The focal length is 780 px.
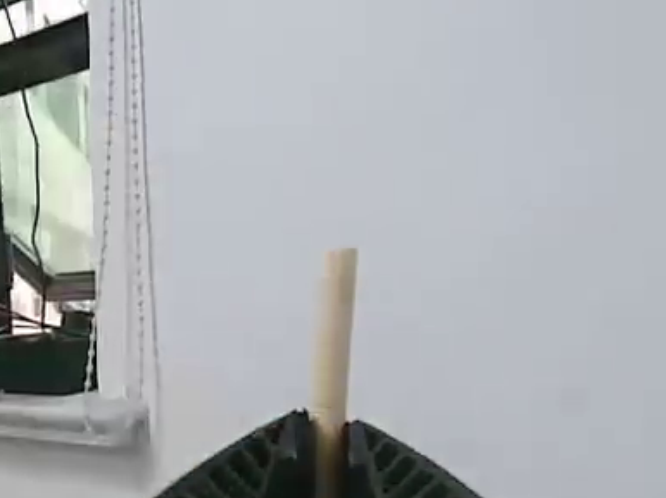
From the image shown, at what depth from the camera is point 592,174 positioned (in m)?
0.442

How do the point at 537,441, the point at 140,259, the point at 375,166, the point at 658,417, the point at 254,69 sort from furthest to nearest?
the point at 140,259 → the point at 254,69 → the point at 375,166 → the point at 537,441 → the point at 658,417

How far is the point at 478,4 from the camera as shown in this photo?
478 millimetres

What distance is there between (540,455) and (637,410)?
0.067m

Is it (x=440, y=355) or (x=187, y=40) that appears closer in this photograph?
(x=440, y=355)

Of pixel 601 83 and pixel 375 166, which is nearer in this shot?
pixel 601 83

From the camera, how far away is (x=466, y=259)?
19.25 inches

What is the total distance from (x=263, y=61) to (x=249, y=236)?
128 millimetres

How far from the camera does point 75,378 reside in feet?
2.428

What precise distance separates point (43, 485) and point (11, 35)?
73.7 cm

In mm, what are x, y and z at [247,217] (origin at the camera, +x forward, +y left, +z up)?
(585, 63, 23)

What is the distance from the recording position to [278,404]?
57.6 cm

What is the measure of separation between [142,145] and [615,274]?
38.6cm

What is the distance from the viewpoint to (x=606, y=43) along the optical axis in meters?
0.435

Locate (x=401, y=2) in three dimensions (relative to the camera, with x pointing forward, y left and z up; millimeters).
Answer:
(508, -44, 159)

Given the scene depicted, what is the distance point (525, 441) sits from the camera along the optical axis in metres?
0.471

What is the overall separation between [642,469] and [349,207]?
0.249 meters

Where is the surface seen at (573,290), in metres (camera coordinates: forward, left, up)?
(0.451, -0.142, -0.024)

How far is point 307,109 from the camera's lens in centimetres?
55.2

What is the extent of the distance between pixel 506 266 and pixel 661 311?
0.095 metres

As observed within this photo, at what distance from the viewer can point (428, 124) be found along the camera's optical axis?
499 millimetres

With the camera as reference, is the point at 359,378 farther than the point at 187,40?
No

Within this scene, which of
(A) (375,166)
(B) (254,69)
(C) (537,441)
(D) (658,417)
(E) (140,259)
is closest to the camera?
(D) (658,417)
